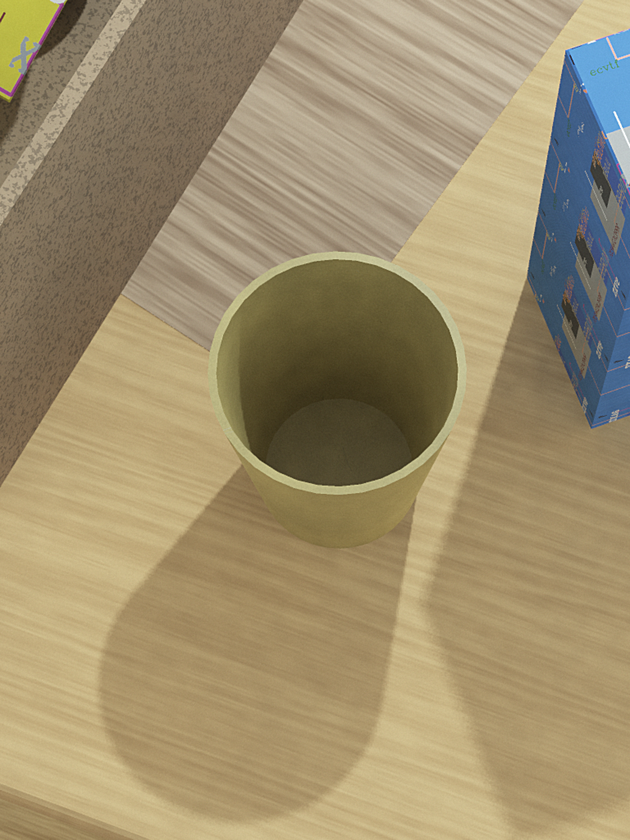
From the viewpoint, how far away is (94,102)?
86.7cm

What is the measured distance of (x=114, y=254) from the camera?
0.98 m

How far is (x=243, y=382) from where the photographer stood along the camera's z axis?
0.93m

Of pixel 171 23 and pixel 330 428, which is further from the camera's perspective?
pixel 330 428

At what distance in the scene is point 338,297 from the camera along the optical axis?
0.92 m

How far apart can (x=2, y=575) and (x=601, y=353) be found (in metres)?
0.25

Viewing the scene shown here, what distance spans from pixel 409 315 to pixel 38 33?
18.9 centimetres

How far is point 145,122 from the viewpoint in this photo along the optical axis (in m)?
0.93

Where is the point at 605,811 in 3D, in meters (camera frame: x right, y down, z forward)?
(0.109, 0.147, 0.942)

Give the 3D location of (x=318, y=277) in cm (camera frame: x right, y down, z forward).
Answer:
(0.1, -5.1, 90.3)

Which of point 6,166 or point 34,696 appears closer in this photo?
point 34,696

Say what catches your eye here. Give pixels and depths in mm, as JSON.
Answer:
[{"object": "cup", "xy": [337, 391], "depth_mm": 987}]

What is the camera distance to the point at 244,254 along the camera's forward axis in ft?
3.34

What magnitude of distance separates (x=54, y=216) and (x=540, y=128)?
0.24 m

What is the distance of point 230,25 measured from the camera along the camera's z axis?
97.3 cm

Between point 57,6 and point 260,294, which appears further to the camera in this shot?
point 57,6

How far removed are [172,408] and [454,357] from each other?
0.15m

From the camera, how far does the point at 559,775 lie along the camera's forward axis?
946mm
